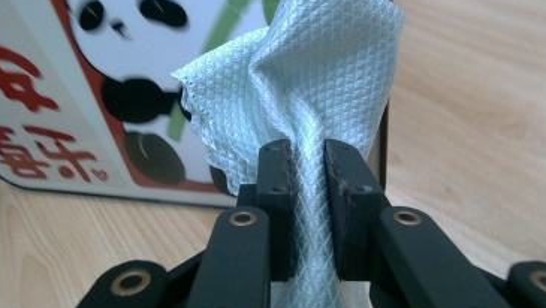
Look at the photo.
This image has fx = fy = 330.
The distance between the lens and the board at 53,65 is 17 centimeters.
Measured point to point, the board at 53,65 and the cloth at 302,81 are 14 centimeters apart.
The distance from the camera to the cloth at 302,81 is 10 centimeters.
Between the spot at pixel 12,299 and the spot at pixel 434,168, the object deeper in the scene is the spot at pixel 12,299.
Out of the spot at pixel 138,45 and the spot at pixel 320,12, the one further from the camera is the spot at pixel 138,45.
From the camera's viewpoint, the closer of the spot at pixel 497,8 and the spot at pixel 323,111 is the spot at pixel 323,111.
